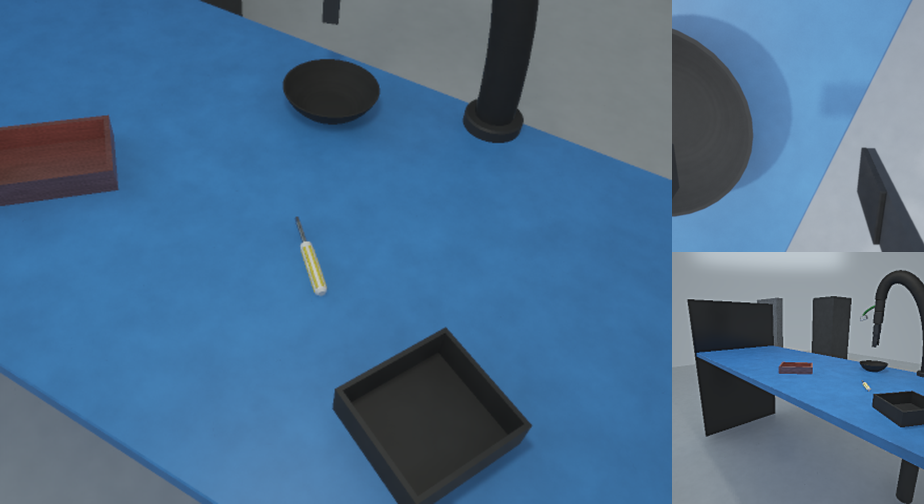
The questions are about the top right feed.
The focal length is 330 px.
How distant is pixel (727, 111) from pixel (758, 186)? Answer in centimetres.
About 8.0 centimetres, straight-line.
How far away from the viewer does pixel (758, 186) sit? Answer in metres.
Maybe 0.295 metres.
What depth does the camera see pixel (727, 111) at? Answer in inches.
Estimated at 10.1 inches.
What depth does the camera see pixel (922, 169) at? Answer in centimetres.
Roughly 113.8 centimetres from the viewpoint.
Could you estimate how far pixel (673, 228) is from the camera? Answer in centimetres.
It's 30.9 centimetres away.
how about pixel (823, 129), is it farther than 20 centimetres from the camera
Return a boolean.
true
